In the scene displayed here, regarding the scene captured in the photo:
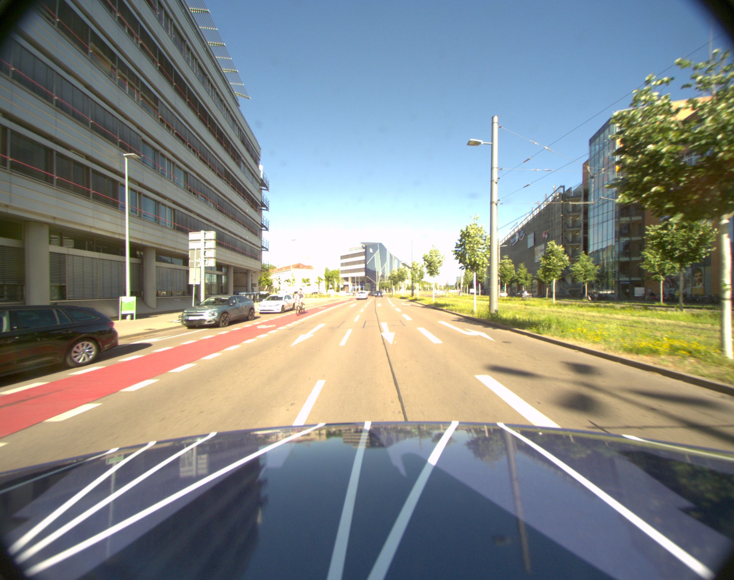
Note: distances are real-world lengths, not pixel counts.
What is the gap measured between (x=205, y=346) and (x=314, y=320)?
6993mm

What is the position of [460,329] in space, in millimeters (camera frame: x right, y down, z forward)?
(3844, 1506, 10735)

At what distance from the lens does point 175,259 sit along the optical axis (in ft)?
65.1

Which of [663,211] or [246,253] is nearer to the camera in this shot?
[663,211]

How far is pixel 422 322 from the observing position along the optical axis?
43.1ft

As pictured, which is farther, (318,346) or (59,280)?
(59,280)

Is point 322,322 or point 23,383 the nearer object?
point 23,383

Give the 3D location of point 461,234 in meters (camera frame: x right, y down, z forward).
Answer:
(5.82, -3.62, 16.05)

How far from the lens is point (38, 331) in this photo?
18.0 feet

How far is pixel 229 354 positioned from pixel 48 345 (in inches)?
133

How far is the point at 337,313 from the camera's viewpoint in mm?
19206

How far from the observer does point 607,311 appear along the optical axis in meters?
17.9

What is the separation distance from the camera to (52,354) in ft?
17.2

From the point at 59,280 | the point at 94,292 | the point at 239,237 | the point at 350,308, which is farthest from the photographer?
the point at 239,237

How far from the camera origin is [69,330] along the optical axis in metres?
5.70

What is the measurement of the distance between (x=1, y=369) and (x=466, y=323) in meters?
13.8

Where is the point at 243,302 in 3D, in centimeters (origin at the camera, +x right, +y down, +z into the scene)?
(-689, 52, 1424)

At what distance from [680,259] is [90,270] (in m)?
32.8

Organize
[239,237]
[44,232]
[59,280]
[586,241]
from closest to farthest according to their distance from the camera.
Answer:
[44,232]
[59,280]
[239,237]
[586,241]

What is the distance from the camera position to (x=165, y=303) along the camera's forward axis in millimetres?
18129

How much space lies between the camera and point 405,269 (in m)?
50.4

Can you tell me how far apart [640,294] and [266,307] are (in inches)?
2092

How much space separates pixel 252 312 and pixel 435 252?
64.1ft
